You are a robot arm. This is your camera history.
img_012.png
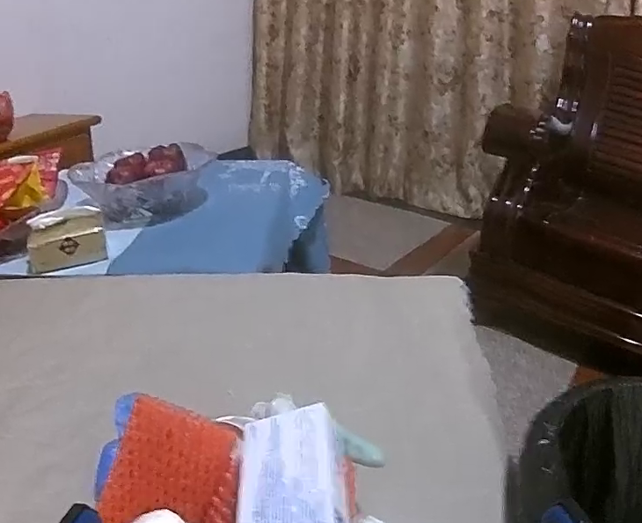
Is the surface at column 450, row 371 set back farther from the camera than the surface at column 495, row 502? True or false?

True.

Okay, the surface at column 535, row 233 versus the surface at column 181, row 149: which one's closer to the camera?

The surface at column 181, row 149.

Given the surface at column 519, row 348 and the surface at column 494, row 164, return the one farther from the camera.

The surface at column 494, row 164.

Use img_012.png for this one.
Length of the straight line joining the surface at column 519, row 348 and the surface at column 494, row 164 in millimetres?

1038 millimetres.

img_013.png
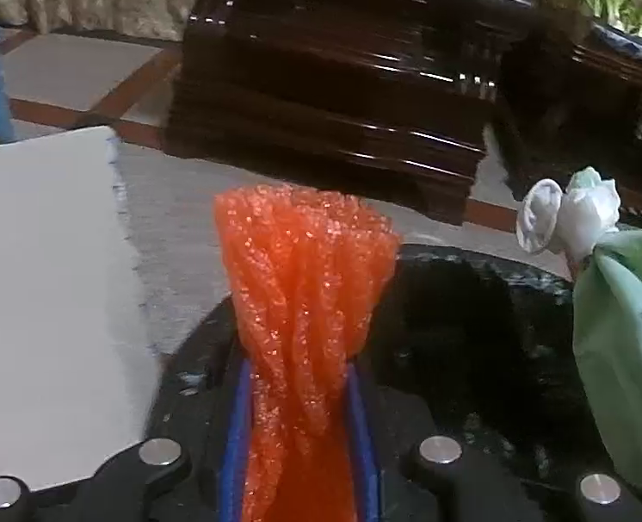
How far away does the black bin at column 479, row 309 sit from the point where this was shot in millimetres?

386 millimetres.

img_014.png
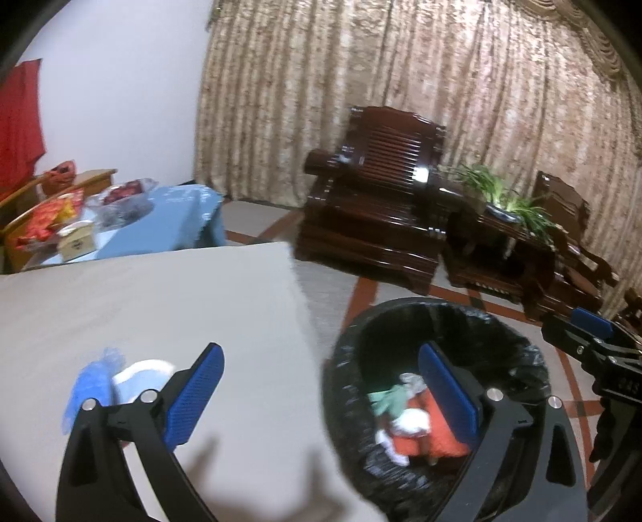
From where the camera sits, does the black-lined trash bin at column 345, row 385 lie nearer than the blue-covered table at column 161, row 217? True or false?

True.

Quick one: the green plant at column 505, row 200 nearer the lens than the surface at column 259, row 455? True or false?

False.

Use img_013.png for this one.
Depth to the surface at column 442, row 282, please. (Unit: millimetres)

383 millimetres.

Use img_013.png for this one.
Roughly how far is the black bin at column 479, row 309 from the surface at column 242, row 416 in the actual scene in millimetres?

321 millimetres.

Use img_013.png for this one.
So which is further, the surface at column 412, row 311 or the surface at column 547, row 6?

The surface at column 547, row 6.

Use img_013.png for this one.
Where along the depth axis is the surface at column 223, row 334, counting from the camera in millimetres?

293 millimetres.

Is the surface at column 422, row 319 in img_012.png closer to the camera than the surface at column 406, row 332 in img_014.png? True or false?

False.

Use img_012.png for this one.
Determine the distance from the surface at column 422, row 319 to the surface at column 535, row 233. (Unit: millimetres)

877 millimetres.

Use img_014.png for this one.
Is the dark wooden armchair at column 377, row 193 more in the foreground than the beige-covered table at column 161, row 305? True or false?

False.

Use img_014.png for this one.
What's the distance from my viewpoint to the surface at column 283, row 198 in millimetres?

2162 millimetres.

